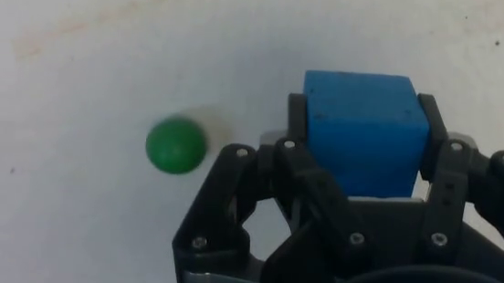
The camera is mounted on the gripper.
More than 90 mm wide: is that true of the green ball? nope
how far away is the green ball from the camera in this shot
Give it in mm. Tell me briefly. 400 mm or so.
